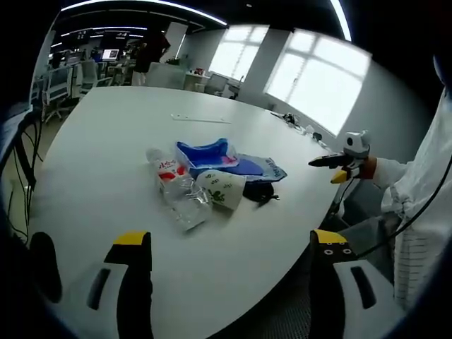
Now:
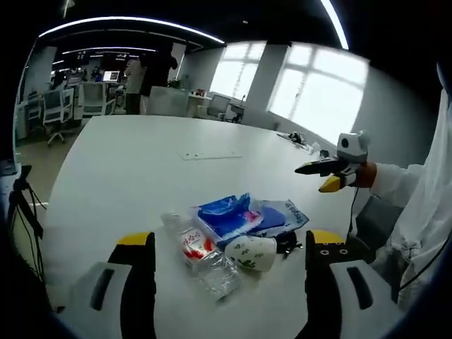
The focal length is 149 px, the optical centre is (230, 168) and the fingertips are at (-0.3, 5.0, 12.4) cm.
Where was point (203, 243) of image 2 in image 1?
[176, 168]
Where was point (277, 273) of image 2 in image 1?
[249, 218]
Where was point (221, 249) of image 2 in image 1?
[193, 177]
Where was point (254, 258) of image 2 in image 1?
[223, 189]
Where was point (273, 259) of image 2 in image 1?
[242, 191]
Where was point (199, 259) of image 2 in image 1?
[170, 180]
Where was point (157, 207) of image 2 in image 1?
[144, 150]
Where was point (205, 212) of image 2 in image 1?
[183, 145]
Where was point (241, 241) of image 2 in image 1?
[213, 172]
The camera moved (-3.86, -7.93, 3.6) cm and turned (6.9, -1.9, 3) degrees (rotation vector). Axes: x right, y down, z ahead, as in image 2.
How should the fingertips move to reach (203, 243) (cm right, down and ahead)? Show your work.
In image 1: (176, 168)
Lens distortion: too large to triangulate
Estimated depth ≈ 20.0 cm
Right of the camera ≈ -4.1 cm
Down from the camera ≈ 11.2 cm
Offset = (right, down, depth) - fingertips = (-4.1, 11.2, 20.0) - (-0.3, 5.0, 12.4) = (-3.8, 6.2, 7.6) cm
Between the fingers? no
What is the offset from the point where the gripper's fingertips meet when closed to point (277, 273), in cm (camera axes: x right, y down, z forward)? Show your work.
In image 1: (249, 218)
Lens distortion: too large to triangulate
Estimated depth ≈ 23.0 cm
Right of the camera ≈ 9.4 cm
Down from the camera ≈ 20.8 cm
Offset = (right, down, depth) - fingertips = (9.4, 20.8, 23.0) - (-0.3, 5.0, 12.4) = (9.7, 15.8, 10.6) cm
Between the fingers? no
